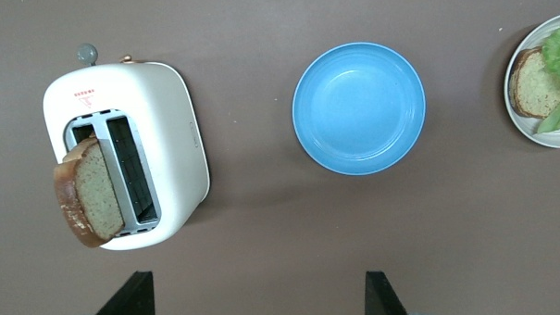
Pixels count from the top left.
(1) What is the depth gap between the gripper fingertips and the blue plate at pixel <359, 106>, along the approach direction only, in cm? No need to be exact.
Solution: 40 centimeters
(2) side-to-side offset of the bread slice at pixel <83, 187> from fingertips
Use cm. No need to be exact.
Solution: left: 19 centimeters
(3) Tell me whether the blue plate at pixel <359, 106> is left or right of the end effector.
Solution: right
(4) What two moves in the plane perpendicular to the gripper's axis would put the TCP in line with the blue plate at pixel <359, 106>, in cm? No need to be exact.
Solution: right: 13 centimeters, up: 8 centimeters
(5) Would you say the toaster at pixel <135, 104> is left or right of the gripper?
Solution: left
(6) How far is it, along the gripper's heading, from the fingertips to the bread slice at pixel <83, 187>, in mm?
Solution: 201 millimeters
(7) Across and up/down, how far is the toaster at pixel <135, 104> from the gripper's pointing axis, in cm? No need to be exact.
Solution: left: 16 centimeters, up: 8 centimeters
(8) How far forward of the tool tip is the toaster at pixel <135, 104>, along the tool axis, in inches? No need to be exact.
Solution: 10 inches
